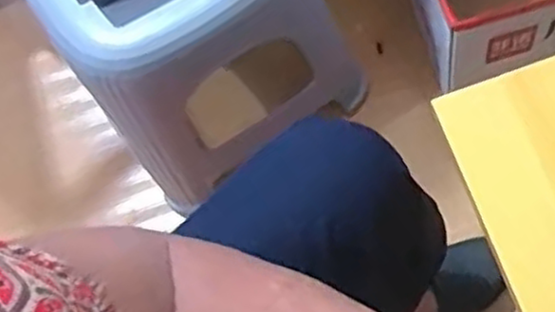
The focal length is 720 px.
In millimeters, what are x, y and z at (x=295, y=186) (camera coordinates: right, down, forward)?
(13, 19, 473)

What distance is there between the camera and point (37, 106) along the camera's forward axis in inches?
42.06

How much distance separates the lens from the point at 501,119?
1.325ft

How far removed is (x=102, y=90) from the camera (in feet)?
2.430

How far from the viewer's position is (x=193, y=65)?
0.740m

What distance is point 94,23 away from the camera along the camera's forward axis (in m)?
0.728

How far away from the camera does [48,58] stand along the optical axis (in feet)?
3.443

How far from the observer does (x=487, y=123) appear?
0.404m

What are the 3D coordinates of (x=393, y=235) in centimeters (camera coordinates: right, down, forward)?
(10.2, 7.1, 63.0)

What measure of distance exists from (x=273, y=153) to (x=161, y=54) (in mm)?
285

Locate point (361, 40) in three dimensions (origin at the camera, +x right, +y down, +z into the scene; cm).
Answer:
(11.7, -16.0, 98.4)

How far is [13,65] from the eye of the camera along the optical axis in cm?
107.1

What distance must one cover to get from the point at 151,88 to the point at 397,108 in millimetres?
344

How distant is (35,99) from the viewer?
1.064 metres
